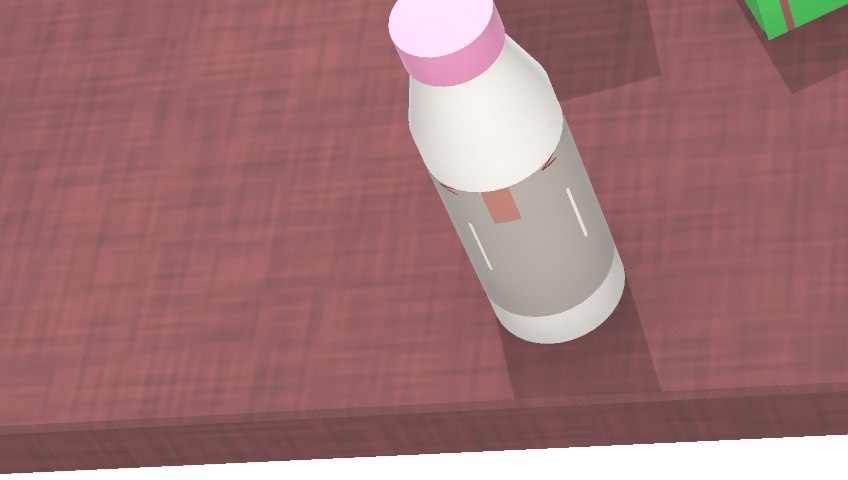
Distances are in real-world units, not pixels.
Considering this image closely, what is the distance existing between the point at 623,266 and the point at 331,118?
0.127m

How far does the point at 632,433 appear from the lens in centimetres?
85.2

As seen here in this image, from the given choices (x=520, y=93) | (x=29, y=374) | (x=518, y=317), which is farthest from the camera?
(x=29, y=374)

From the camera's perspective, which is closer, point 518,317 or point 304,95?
point 518,317

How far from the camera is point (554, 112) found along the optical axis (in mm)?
794

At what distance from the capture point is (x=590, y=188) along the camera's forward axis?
2.717 ft

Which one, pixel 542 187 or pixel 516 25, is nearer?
pixel 542 187

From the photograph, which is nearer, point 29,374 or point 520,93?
point 520,93

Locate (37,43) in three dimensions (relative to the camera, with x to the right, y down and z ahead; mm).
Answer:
(-139, -71, 999)

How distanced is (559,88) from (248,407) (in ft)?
0.489

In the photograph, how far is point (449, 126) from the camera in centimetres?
77.9

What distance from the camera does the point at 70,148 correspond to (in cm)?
96.4

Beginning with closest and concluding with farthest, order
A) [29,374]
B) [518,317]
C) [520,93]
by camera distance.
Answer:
[520,93], [518,317], [29,374]

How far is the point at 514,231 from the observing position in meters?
0.810

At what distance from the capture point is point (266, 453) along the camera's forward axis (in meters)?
0.889

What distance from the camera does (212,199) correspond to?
3.054ft

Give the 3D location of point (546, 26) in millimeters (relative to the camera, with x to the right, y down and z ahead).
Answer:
(41, -72, 933)

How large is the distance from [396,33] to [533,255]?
9.0 cm

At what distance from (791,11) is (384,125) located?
5.52 inches

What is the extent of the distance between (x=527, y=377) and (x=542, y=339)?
0.043 feet

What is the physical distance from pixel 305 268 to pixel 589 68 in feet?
0.378

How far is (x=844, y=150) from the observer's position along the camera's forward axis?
867 mm

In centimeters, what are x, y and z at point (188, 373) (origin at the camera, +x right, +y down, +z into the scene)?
(-7.5, 4.3, 89.0)
